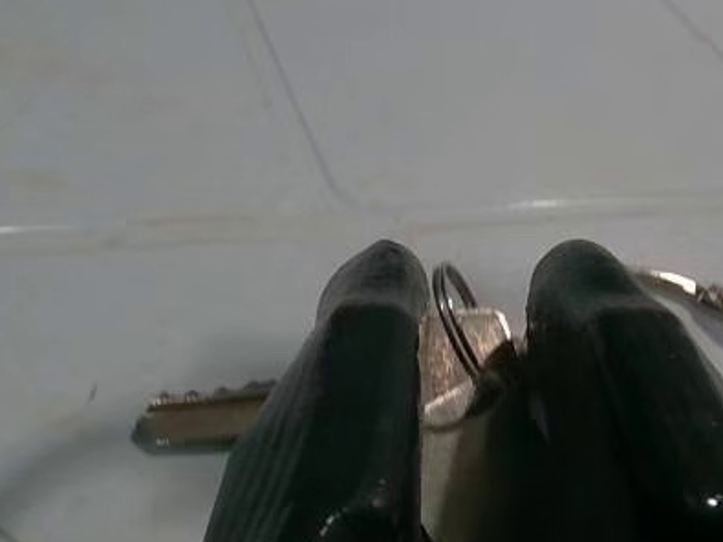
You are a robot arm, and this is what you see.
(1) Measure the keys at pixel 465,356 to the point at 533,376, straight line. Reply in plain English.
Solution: Taking depth into account, the keys at pixel 465,356 and the point at 533,376 are 0.5 inches apart.
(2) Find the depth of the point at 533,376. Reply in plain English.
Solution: The camera's distance to the point at 533,376 comes out to 4.2 inches.
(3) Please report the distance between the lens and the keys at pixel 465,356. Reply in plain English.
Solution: The range from the camera to the keys at pixel 465,356 is 4.6 inches.
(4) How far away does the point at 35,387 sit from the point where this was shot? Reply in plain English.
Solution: The point at 35,387 lies at roughly 4.0 inches from the camera.
